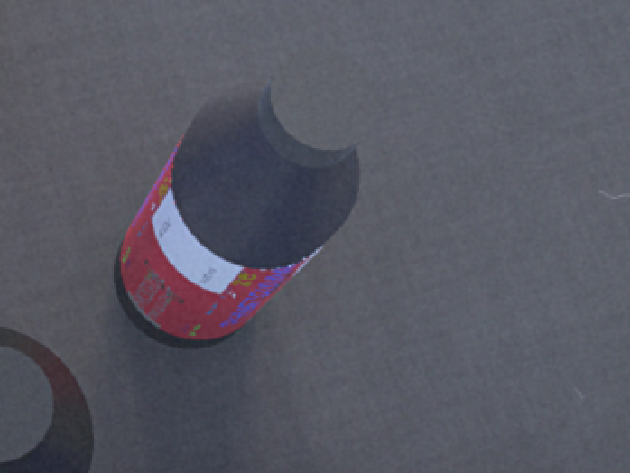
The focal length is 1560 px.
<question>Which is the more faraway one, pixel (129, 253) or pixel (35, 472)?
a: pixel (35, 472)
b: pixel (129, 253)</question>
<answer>b</answer>
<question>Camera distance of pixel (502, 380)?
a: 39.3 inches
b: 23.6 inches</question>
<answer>b</answer>
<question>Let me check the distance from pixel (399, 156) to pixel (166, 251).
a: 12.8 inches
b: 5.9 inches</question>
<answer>b</answer>
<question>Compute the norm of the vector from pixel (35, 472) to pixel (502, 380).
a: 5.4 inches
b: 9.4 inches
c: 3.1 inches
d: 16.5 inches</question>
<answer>b</answer>
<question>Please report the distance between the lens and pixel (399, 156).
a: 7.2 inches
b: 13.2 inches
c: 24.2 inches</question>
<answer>c</answer>
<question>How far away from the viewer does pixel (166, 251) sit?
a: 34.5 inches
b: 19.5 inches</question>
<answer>b</answer>
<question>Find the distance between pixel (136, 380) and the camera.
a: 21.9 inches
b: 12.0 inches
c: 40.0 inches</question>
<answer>a</answer>
